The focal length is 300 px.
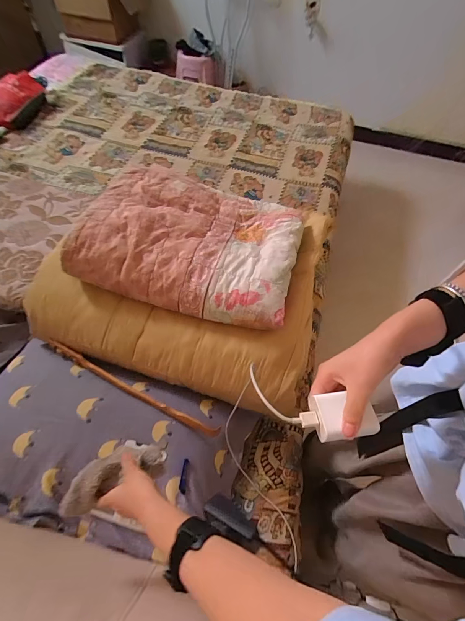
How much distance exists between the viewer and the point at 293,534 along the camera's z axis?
0.675m

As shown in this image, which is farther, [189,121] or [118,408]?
[189,121]

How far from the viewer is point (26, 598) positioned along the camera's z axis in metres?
0.394

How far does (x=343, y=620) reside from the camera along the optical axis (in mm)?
189

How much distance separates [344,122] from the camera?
165.9cm

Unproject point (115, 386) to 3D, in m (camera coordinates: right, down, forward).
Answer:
(-0.272, 0.178, 0.697)

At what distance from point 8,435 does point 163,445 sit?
31.9cm

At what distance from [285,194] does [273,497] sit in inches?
44.73

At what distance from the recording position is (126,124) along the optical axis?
61.10 inches

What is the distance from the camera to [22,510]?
0.579 metres

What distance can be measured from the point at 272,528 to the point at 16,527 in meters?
0.503

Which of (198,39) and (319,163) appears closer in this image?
(319,163)

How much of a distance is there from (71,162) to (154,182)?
81.0 cm

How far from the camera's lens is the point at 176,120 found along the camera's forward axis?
1630 mm

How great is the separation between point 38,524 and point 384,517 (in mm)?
630

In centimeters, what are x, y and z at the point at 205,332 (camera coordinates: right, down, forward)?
(-6.2, 5.0, 68.1)

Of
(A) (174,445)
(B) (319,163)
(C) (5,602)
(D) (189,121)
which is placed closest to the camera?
(C) (5,602)

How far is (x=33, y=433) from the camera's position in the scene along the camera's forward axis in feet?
2.019

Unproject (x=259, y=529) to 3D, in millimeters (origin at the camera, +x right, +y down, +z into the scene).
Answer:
(60, 476, 653)

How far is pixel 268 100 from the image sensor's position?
1736 millimetres

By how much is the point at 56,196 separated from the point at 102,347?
24.80 inches

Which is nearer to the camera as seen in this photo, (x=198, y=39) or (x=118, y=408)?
(x=118, y=408)

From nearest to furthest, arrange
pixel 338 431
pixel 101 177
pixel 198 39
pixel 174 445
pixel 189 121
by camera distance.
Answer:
pixel 338 431 < pixel 174 445 < pixel 101 177 < pixel 189 121 < pixel 198 39
